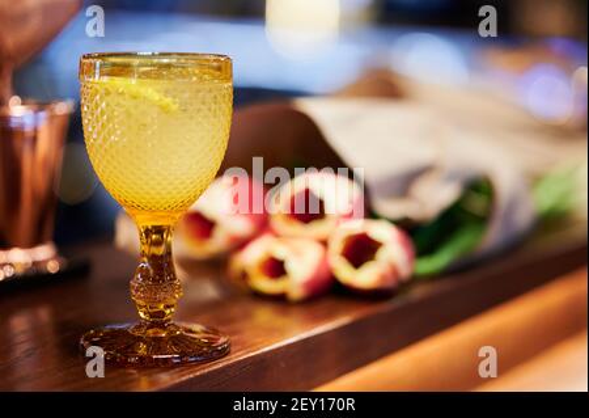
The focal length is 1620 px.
How far is the glass rim located at (x=156, y=55) located from the glass base located at (x=157, y=343)? In inches, please.

6.1 in

What's the distance from my viewpoint to the spot at pixel (x=132, y=345)? In inches, please.

34.3 in

Can you tell how far the glass stem is from the camera? In inches, please.

34.8 in

